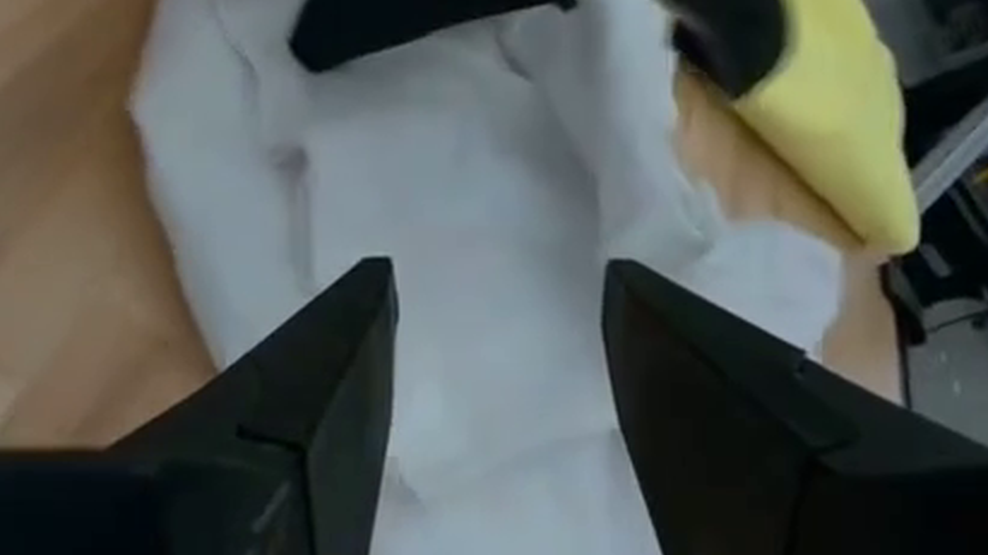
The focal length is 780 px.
The yellow cloth at (818,109) is to the right of the end effector, true?
Yep

Advance the TCP 70 centimeters along its approach direction: would it remain short of the yellow cloth at (818,109)?
Nope

